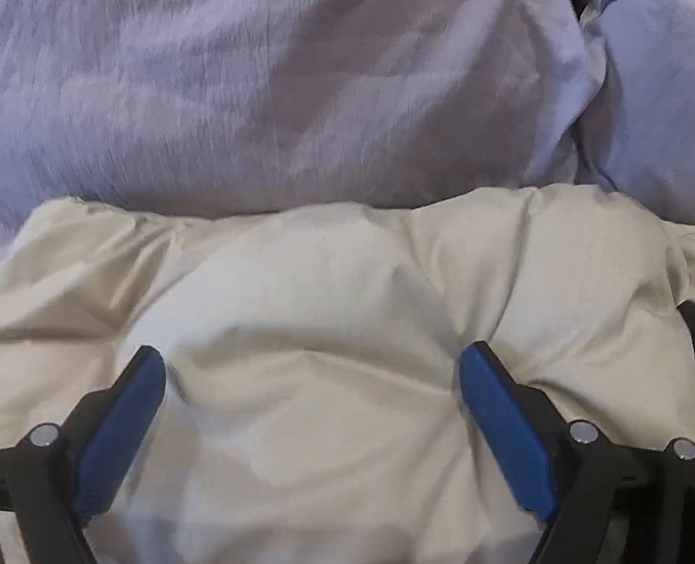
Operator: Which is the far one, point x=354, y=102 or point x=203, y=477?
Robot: Point x=354, y=102.
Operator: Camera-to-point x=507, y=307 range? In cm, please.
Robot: 12 centimeters.
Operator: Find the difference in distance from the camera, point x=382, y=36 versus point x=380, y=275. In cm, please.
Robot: 6 centimeters.
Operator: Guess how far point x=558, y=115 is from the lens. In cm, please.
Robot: 20 centimeters.
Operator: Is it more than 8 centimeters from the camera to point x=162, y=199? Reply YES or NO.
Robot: YES.
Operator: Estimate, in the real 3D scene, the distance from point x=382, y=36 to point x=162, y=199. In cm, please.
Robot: 14 centimeters.
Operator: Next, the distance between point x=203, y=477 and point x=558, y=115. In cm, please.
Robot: 25 centimeters.
